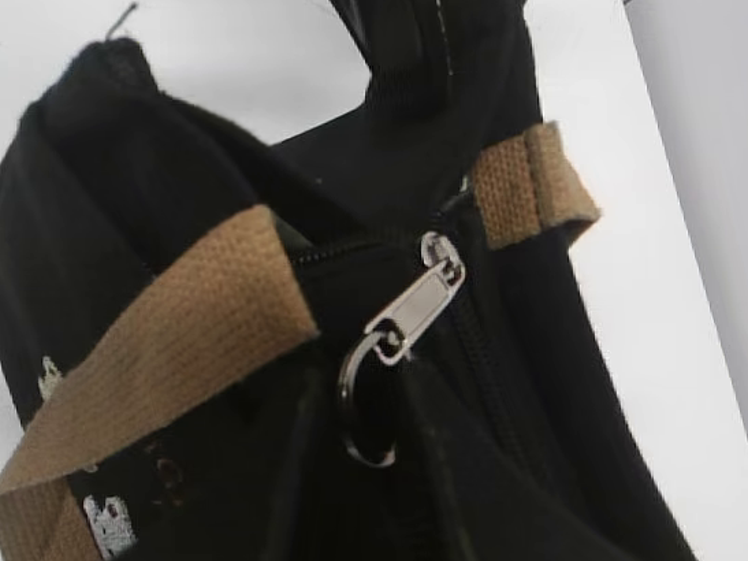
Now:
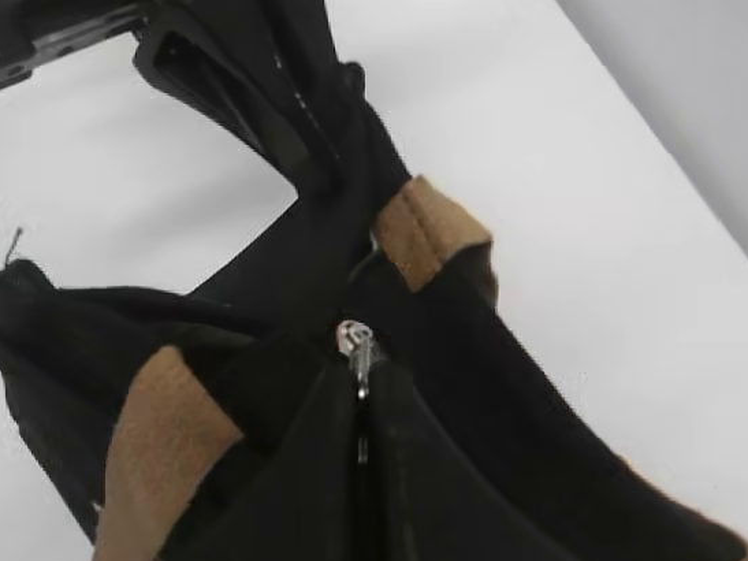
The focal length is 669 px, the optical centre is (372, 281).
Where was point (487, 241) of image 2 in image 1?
[594, 220]
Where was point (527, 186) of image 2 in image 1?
hidden
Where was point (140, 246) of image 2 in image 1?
hidden
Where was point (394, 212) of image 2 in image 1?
[504, 155]
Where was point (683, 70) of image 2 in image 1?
[722, 128]
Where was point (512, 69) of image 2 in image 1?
[567, 65]
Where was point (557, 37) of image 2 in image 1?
[617, 51]
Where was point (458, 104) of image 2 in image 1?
hidden
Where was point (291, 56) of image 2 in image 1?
out of view
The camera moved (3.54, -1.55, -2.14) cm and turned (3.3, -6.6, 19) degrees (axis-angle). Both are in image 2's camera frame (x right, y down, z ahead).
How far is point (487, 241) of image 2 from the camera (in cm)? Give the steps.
Match in image 1: (594, 220)
Lens distortion: small
With the camera's turn undone = (594, 220) rotated by (-3.3, 6.6, -19) degrees = (653, 172)
Shift in x = 653 − 487 = 166 px
Pixels from centre = 653 − 372 = 281 px
Depth = (focal length × move right − pixels from centre × move ahead) / shift = (669 × 3.54 − 281 × (-2.14)) / 166 = (2368.26 − (-601.34)) / 166 = 2969.6 / 166 = 17.9 cm
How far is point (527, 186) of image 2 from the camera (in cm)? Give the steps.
Match in image 1: hidden, so can't triangulate
Depth ≈ 43.6 cm
